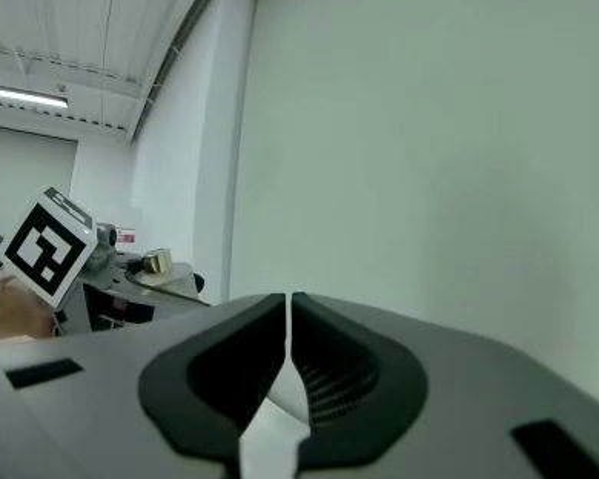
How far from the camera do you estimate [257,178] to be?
0.796 m

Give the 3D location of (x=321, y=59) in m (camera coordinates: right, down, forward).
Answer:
(0.076, -0.537, 0.563)

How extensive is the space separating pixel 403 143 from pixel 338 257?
0.968ft

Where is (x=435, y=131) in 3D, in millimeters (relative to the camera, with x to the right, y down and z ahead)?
(269, -196, 383)

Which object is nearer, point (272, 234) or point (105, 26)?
point (272, 234)

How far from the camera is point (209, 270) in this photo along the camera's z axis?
2.870 feet

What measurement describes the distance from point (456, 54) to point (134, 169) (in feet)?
13.252

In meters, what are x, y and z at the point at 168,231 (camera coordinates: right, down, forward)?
(-0.668, -0.020, 1.096)

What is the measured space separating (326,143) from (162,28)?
216.4cm

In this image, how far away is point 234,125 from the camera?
2.872ft

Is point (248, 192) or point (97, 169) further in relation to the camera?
point (97, 169)

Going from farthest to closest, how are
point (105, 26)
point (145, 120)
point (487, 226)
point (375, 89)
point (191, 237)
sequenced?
point (145, 120) > point (105, 26) > point (191, 237) > point (375, 89) > point (487, 226)

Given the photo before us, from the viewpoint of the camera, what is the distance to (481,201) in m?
0.344

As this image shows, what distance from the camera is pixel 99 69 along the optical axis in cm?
167.4

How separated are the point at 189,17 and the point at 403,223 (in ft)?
7.102

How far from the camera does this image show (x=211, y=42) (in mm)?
812

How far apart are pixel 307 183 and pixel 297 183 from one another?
0.043 metres

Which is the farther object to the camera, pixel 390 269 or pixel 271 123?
pixel 271 123

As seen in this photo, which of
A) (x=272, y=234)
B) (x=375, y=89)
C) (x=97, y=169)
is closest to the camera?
(x=375, y=89)

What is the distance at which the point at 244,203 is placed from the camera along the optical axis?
0.848m

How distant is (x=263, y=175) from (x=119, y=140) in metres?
4.534

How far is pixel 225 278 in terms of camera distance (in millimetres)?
917

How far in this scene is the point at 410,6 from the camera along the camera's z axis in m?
0.354
